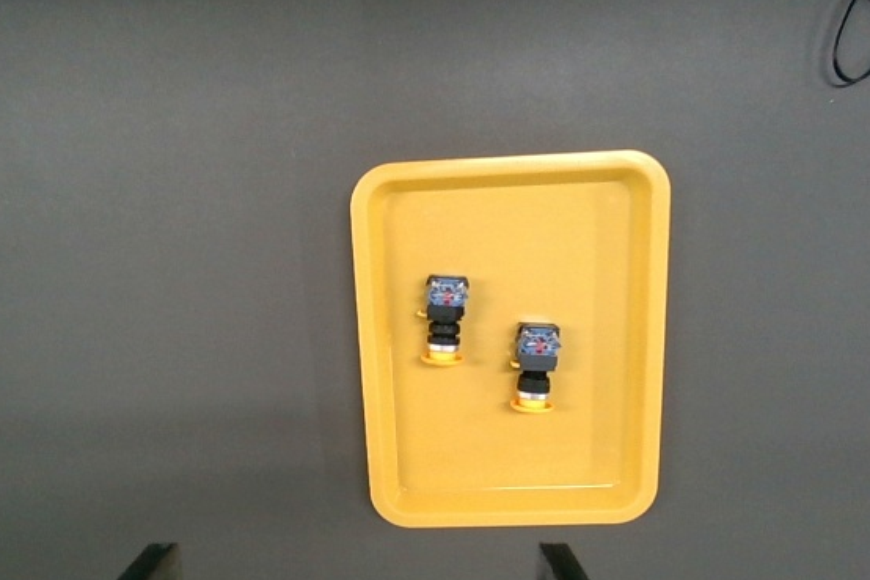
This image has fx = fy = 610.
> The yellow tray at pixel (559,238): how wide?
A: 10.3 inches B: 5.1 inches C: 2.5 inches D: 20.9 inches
A
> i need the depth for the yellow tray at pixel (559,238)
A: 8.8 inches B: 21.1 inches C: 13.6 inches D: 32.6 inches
B
